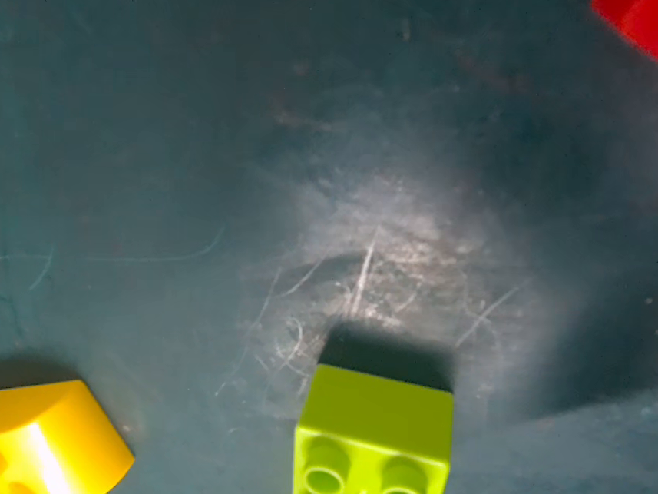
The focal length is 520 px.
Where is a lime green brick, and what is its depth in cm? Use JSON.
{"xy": [374, 431], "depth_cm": 10.4}
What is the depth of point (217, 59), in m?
0.088
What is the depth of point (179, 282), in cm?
11.6
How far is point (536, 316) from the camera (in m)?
0.097
